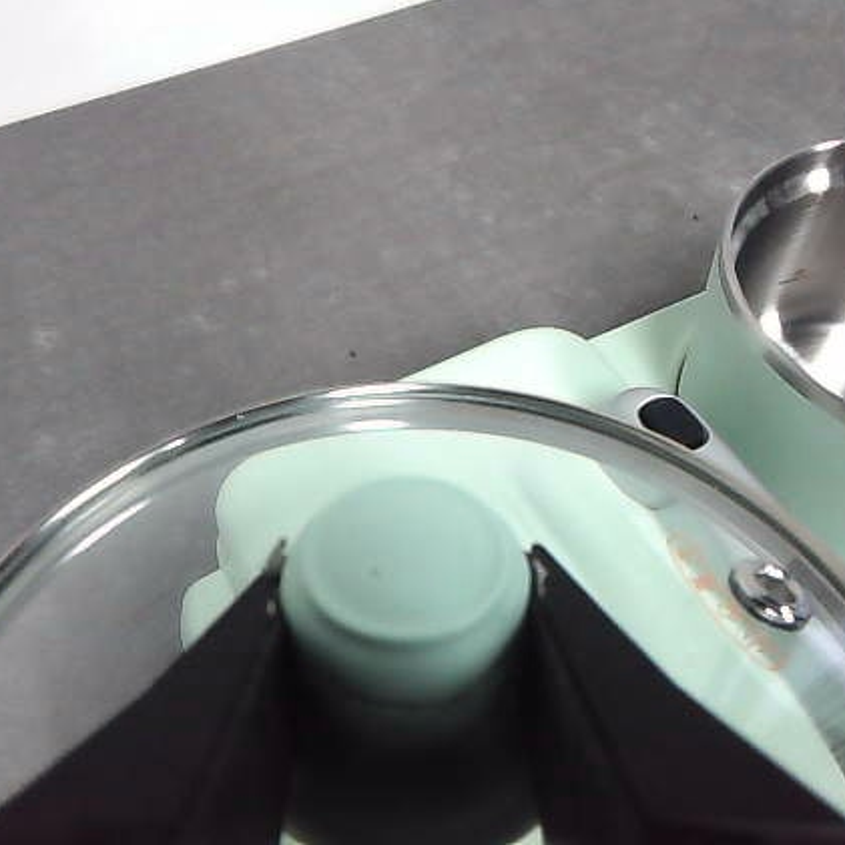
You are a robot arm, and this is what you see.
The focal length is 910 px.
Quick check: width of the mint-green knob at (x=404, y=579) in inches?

about 1.1 inches

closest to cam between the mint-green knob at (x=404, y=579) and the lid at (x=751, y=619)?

the mint-green knob

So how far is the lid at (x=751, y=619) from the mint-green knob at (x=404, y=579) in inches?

about 3.6 inches

